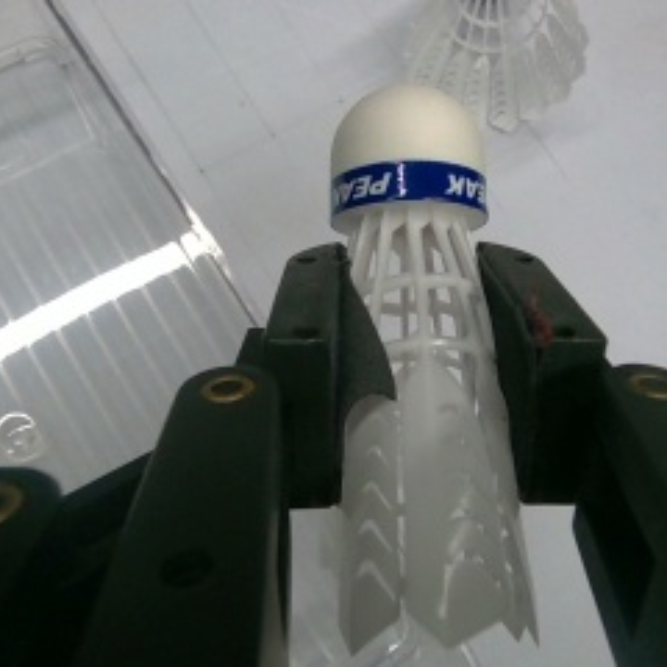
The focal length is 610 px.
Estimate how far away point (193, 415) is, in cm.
7.3
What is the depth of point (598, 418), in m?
0.082
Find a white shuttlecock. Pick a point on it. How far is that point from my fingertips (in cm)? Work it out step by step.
Where the fingertips would meet: pixel (405, 307), depth ≈ 10.8 cm
White shuttlecock: pixel (498, 48), depth ≈ 24.4 cm
Forward = object depth − fingertip depth = 24.4 − 10.8 = 13.6 cm
Right of the fingertips ≈ 4.4 cm
Down from the fingertips ≈ -11.1 cm
Straight-line distance = √(forward² + right² + down²) = √(13.6² + 4.4² + (-11.1)²) = 18.1 cm
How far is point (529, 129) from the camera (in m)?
0.241
